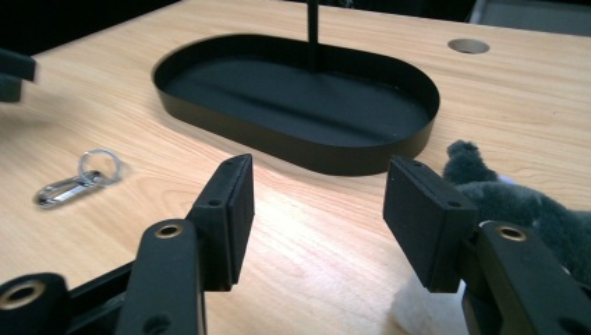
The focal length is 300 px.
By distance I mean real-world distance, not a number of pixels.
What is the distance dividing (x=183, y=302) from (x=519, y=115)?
0.329 m

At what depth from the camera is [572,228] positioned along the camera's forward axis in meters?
0.129

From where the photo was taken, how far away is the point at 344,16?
0.502 metres

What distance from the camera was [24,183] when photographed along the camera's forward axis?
0.803ft

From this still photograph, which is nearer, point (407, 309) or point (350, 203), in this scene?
point (407, 309)

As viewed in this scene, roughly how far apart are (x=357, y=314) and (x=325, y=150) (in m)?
0.109

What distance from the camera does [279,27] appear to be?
478 mm

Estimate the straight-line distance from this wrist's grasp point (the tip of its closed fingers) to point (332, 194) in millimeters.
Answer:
109

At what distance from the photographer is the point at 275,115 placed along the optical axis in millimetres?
293

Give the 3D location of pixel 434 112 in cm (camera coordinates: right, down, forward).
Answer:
(11.8, -4.7, 25.6)

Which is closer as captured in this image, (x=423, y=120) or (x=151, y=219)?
(x=151, y=219)

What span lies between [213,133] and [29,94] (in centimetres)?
26.0

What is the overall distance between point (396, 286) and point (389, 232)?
0.119 ft

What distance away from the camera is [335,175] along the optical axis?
0.765ft

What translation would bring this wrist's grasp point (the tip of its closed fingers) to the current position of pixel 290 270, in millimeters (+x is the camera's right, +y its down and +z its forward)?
(-11, 54, 66)

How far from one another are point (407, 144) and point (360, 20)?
343mm

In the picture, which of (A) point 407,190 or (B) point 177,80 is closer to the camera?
(A) point 407,190

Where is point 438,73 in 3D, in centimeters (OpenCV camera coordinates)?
(16.3, -10.7, 34.3)

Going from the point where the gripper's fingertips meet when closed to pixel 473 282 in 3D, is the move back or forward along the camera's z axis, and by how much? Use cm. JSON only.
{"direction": "back", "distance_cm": 4.3}

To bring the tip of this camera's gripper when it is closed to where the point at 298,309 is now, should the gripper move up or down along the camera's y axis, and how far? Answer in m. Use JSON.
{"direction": "down", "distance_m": 0.069}

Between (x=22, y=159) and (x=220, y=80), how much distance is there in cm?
20.1

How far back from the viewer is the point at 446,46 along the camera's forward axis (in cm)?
39.4

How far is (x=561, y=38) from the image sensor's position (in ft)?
1.289

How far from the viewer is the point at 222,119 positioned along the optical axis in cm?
25.9

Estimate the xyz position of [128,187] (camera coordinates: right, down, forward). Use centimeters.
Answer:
(-12.9, 1.6, 23.5)

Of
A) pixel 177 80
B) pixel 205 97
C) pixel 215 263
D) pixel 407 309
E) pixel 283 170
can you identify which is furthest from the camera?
pixel 177 80

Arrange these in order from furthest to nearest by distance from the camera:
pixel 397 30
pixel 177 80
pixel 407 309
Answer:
pixel 397 30, pixel 177 80, pixel 407 309
